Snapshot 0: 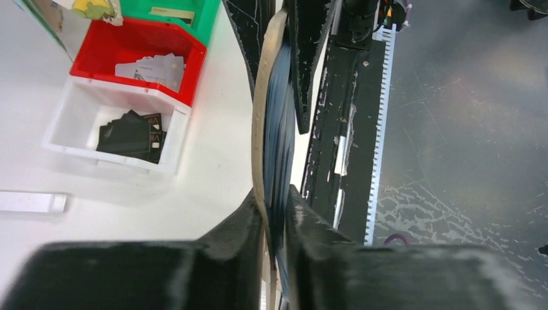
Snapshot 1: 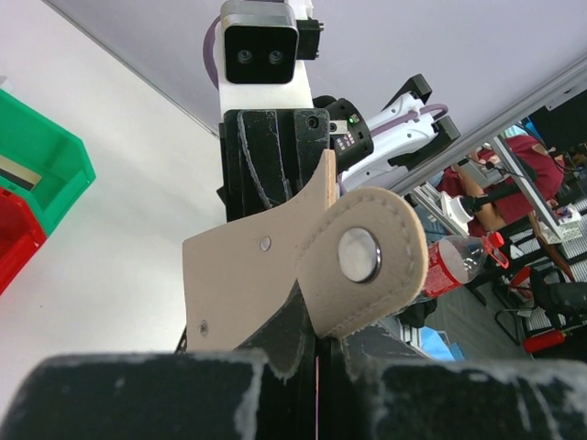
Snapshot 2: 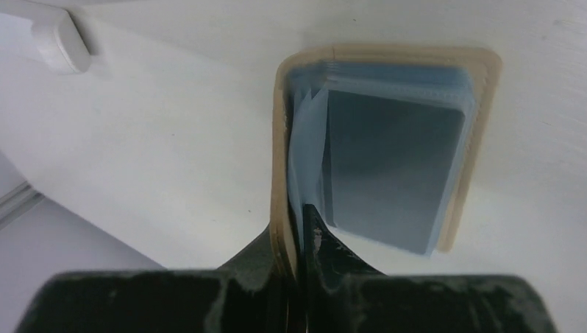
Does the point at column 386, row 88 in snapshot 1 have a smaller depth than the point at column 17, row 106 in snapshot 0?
No
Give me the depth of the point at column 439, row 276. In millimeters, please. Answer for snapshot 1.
791
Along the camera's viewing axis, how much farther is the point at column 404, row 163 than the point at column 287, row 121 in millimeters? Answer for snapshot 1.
295
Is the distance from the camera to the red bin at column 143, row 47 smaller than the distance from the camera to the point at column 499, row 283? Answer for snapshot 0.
No
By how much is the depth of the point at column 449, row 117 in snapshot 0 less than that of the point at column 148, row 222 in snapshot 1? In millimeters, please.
125
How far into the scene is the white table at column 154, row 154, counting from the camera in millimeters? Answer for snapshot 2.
255
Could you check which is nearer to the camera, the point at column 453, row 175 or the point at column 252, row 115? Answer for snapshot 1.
point at column 252, row 115
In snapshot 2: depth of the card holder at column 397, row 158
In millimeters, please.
135
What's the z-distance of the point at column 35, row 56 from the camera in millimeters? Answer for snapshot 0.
507
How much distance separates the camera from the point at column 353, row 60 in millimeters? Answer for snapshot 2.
124
